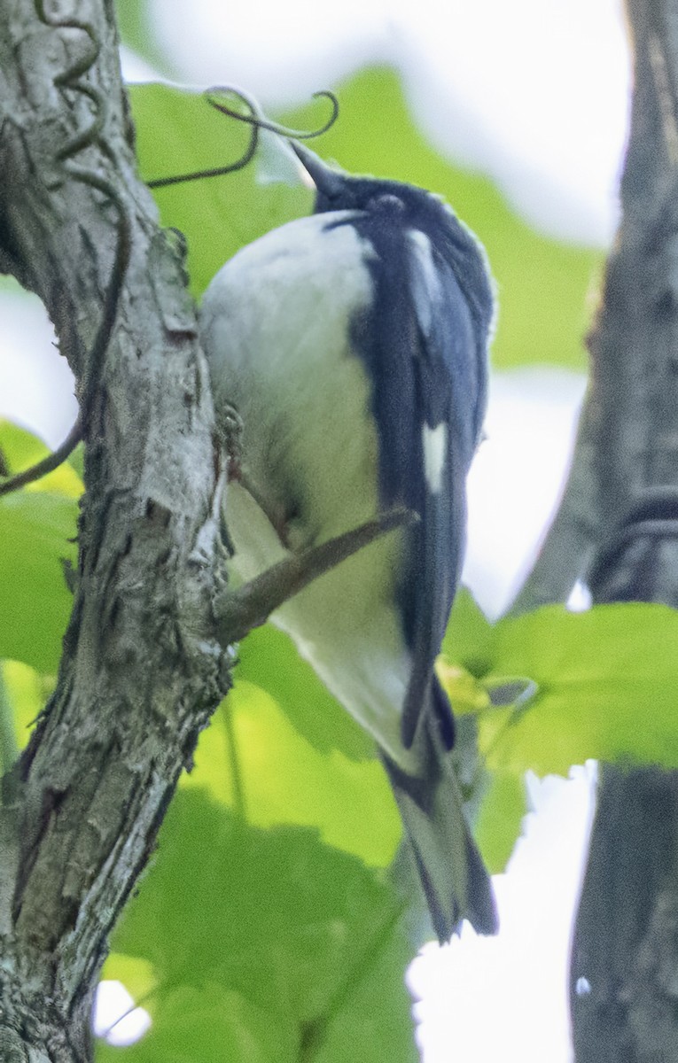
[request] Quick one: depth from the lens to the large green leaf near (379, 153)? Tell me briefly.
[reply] Estimated at 0.282 metres.
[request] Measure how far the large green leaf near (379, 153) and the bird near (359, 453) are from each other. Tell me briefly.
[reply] About 0.053 metres, straight-line.
